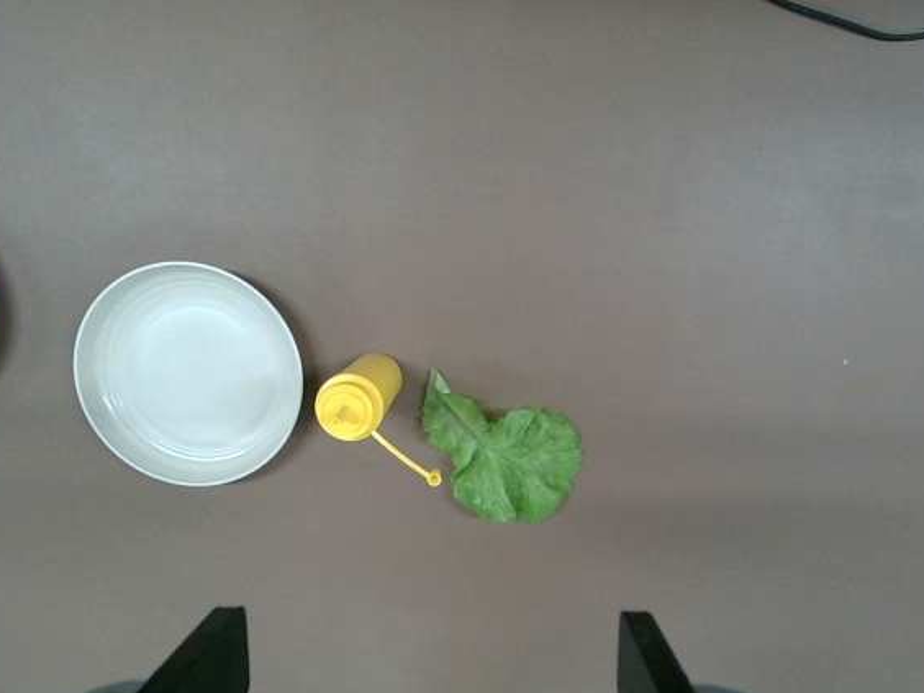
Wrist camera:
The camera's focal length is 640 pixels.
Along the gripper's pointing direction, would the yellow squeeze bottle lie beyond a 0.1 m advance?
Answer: yes
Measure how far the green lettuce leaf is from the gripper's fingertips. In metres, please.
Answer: Approximately 0.412 m.
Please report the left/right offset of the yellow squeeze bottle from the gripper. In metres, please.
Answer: Just about 0.071 m left.
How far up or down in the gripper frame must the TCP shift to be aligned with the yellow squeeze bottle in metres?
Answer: 0.026 m up relative to the gripper axis.
